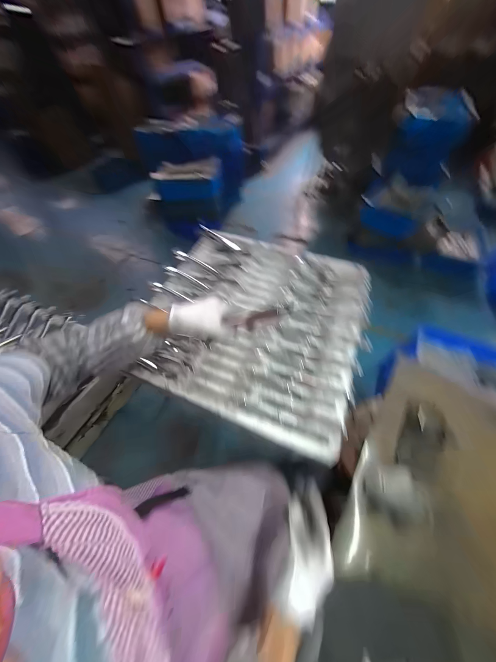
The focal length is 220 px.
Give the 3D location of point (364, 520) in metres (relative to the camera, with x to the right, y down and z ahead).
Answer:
(0.218, 0.354, 0.408)

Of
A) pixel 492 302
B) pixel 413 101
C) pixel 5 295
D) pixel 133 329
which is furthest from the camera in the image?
pixel 492 302

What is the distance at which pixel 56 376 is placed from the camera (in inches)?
13.75

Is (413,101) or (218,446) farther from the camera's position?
(413,101)

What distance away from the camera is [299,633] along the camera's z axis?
0.859 ft

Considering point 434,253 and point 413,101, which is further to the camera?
point 434,253

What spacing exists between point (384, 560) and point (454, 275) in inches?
88.15

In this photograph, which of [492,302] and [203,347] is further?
[492,302]

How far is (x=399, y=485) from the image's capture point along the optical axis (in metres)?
0.369

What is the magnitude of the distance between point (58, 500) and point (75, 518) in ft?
0.079

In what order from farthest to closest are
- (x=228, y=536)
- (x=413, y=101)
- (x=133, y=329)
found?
(x=413, y=101), (x=228, y=536), (x=133, y=329)

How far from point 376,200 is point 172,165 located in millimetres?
1788

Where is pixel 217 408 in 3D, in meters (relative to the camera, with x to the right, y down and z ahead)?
(-0.064, 0.163, 0.459)

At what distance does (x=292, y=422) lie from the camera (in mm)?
454

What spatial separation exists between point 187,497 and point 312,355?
40.6 cm

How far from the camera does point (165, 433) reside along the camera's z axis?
4.054ft

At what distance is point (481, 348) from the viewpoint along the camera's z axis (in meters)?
1.022

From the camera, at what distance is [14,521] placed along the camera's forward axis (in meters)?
0.177

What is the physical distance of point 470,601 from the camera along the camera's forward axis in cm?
30.8

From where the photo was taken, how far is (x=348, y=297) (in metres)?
0.605

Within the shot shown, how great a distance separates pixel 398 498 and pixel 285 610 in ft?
0.759

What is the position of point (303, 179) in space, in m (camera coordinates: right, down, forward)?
(0.599, -1.631, 2.360)

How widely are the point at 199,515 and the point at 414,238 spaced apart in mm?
2428
